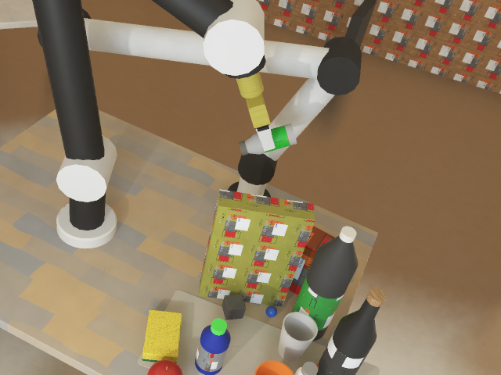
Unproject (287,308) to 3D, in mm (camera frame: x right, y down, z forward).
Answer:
(87, 283, 1336)

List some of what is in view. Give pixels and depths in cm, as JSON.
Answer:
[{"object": "cube", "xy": [233, 306], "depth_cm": 125.7}]

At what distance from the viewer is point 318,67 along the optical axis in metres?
1.231

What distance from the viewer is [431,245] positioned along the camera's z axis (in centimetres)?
258.1

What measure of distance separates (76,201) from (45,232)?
0.465 feet

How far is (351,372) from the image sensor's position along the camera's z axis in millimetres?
1121

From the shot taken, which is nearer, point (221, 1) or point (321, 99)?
point (221, 1)

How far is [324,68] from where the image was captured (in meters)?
1.224

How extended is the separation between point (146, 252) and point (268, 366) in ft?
1.401

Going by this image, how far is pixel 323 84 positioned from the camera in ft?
4.098

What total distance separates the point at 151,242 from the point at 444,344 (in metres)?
1.331

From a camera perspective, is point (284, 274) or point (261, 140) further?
point (284, 274)

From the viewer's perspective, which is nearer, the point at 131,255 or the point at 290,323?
the point at 290,323

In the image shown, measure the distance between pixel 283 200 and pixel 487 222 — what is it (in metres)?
1.953

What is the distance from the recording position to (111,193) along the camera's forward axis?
4.933 feet

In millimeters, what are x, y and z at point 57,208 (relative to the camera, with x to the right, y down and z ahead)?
(-482, 54, 1425)

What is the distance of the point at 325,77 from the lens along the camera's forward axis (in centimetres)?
123.8

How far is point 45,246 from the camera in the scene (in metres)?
1.331
